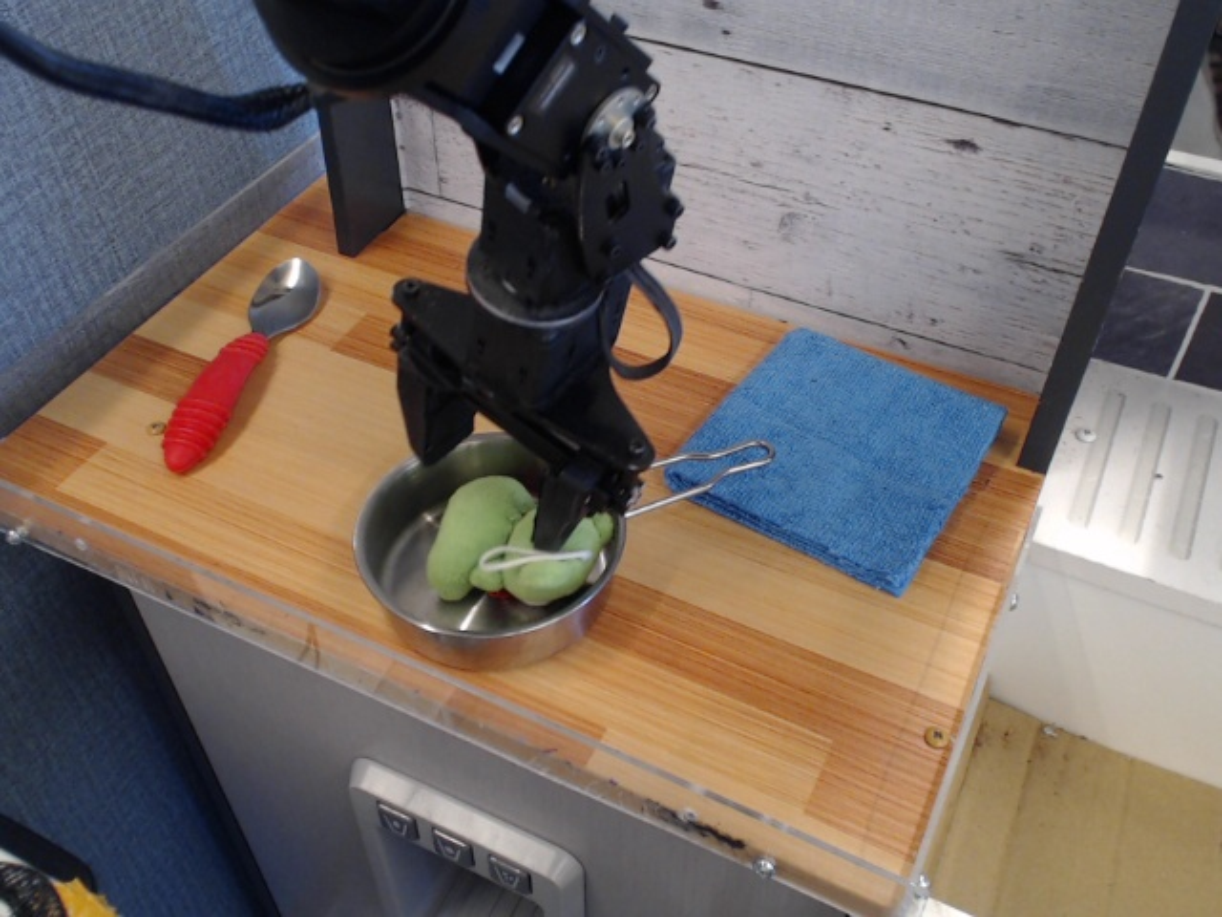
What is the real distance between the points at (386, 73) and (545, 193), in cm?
9.3
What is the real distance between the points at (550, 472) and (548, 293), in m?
0.070
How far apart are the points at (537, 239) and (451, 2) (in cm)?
10.4
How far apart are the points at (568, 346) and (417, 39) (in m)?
0.151
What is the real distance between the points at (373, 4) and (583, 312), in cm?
13.6
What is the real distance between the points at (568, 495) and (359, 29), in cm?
18.9
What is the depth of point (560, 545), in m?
0.395
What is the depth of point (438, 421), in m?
0.402
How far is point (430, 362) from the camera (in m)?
0.381
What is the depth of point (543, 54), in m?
0.243
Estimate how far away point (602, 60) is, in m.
0.253
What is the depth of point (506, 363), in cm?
35.0
